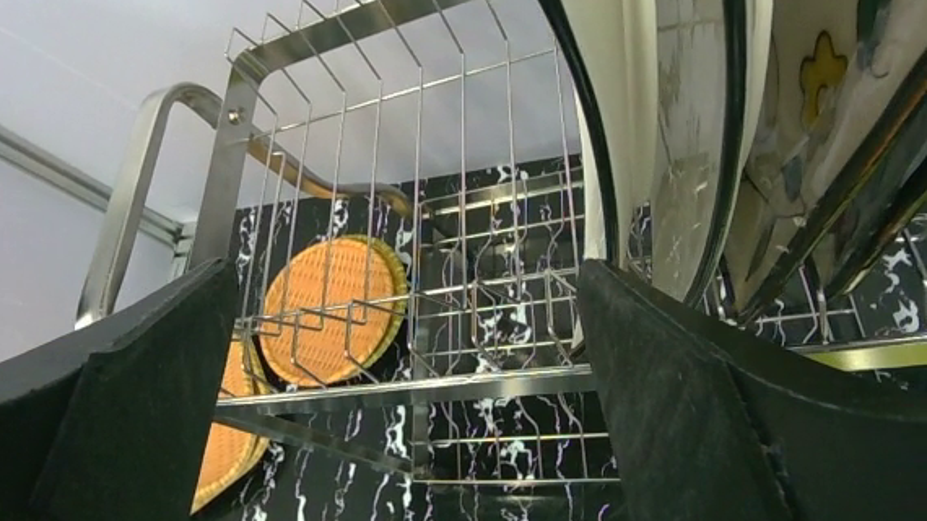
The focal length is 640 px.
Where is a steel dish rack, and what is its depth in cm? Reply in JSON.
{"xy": [441, 87], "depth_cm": 63.3}
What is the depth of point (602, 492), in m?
0.547
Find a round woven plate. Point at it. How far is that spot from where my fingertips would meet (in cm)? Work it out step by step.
Where the fingertips would meet: pixel (405, 275), depth ~ 14.9 cm
Round woven plate: pixel (303, 282), depth ~ 78.2 cm
Ahead = object depth - fingertip depth = 78.2 - 14.9 = 63.3 cm
Right of the fingertips ~ -13.3 cm
Down from the fingertips ~ 9.1 cm
Distance = sqrt(ahead**2 + right**2 + down**2) = sqrt(63.3**2 + (-13.3)**2 + 9.1**2) = 65.3 cm
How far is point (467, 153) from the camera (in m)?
0.741
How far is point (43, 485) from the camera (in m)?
0.073
